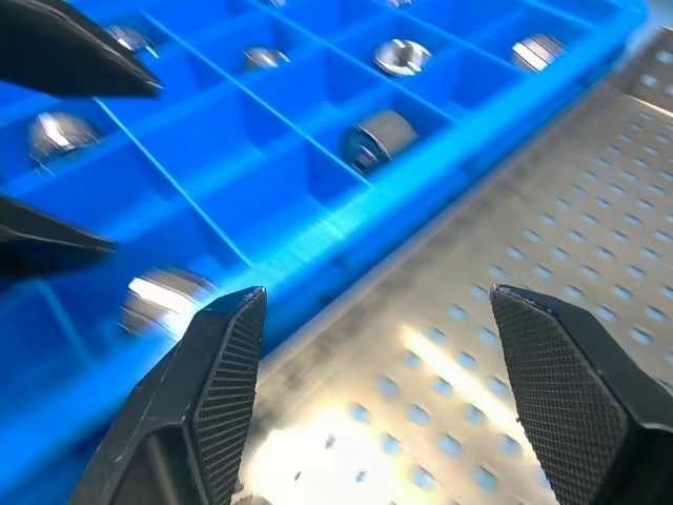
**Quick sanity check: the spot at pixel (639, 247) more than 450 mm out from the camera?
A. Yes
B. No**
B

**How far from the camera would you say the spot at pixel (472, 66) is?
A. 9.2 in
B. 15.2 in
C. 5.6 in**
A

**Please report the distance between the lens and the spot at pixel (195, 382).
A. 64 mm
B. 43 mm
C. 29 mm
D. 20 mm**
A

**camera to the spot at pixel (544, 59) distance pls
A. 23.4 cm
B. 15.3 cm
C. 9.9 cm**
A

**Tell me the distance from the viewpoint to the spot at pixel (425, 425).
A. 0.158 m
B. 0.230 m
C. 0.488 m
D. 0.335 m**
A

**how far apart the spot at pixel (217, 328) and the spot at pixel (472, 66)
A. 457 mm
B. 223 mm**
B

